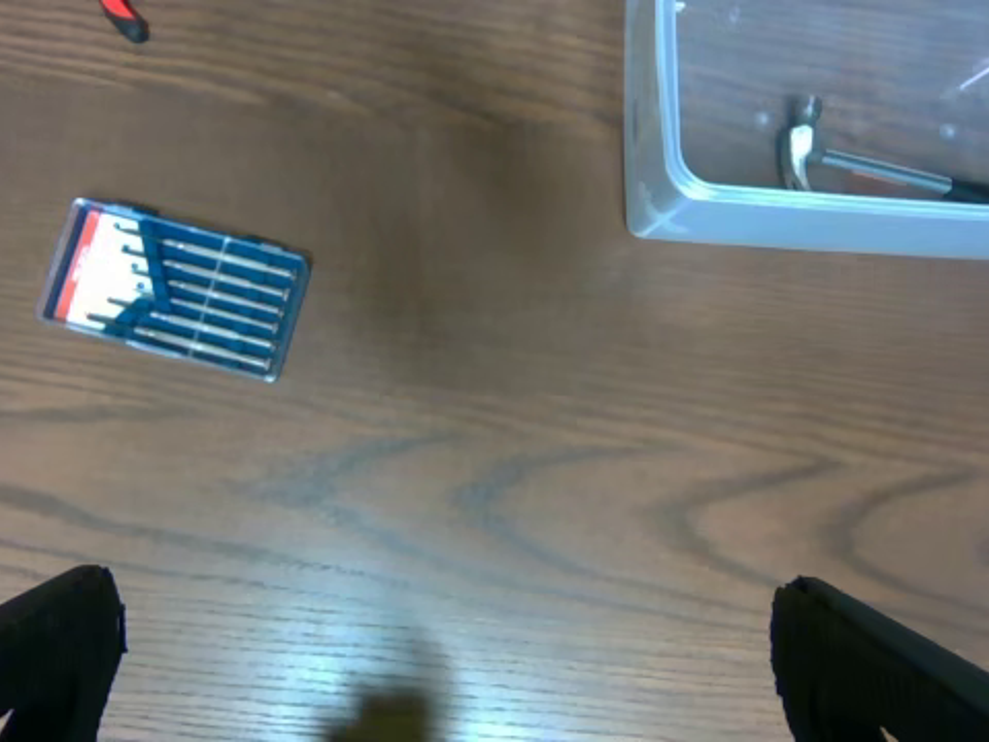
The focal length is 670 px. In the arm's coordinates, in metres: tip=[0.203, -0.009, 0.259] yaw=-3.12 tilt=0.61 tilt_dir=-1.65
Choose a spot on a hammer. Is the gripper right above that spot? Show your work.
Hammer: at (804, 151)
Where the gripper would land: (412, 507)
Offset right in the image ≈ 0.228 m
Offset up in the image ≈ 0.207 m
Image right, in the arm's axes = (cos(yaw), sin(yaw)) = (cos(-3.12), sin(-3.12)) = (-1.000, -0.022)
Image up, in the arm's axes = (-sin(yaw), cos(yaw)) = (0.022, -1.000)
Move = offset right · image right + offset up · image up = 0.228 · (-1.000, -0.022) + 0.207 · (0.022, -1.000) = (-0.223, -0.212) m
Goal = tip + move = (0.203, -0.009) + (-0.223, -0.212) = (-0.020, -0.221) m
Distance to move = √((-0.223)² + (-0.212)²) = 0.308 m
Lined up (within 0.02 m)? 0.308 ≥ 0.02, so no
